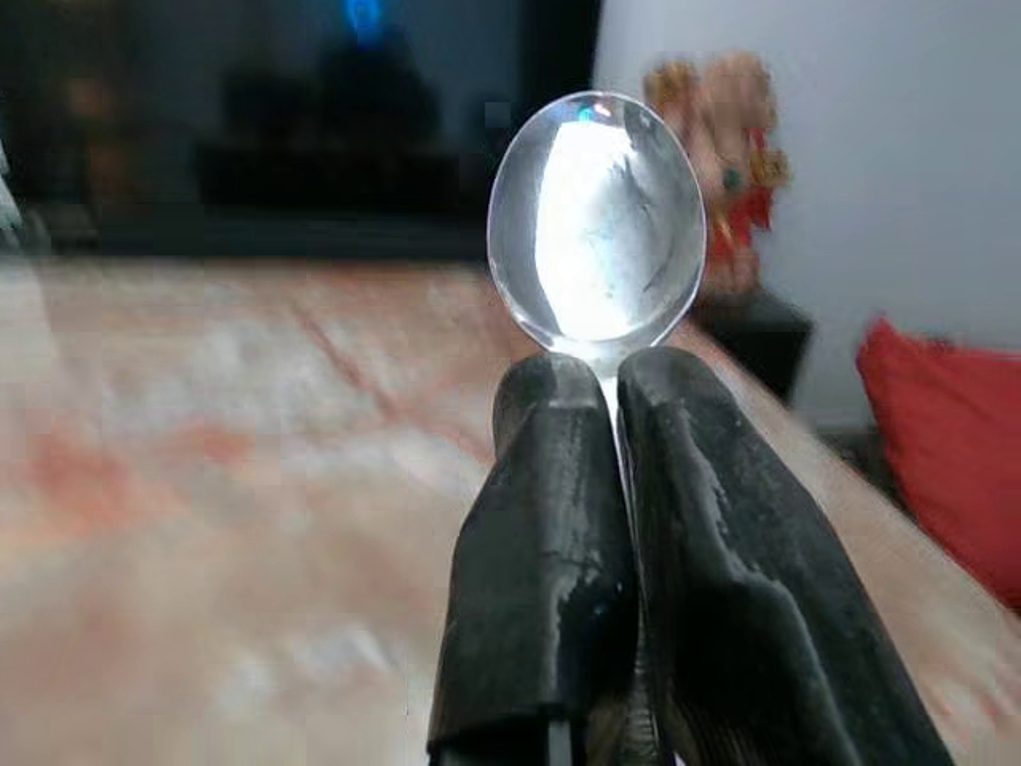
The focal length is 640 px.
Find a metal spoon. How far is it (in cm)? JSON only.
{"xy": [595, 219], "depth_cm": 11.8}
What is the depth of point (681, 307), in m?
0.116
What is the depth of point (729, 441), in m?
0.070
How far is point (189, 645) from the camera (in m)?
0.264
